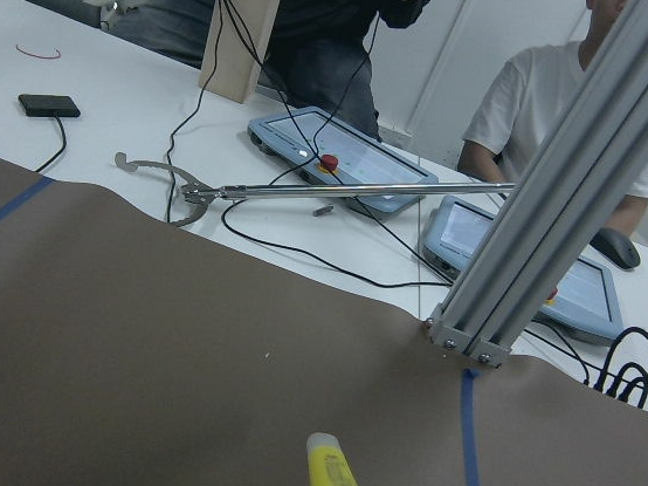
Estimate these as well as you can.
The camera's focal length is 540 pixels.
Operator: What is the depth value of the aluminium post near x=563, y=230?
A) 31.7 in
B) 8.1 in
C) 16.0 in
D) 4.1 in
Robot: C
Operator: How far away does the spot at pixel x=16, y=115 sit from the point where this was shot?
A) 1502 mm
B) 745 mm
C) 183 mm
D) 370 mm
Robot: B
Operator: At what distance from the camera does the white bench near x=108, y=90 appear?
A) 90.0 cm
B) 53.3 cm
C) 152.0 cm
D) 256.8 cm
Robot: A
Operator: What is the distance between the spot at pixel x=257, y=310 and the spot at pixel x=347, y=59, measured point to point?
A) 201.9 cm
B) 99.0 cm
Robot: B
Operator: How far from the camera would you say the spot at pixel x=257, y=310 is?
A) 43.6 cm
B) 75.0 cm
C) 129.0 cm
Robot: A
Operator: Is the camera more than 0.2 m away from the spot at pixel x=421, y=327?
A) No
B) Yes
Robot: B
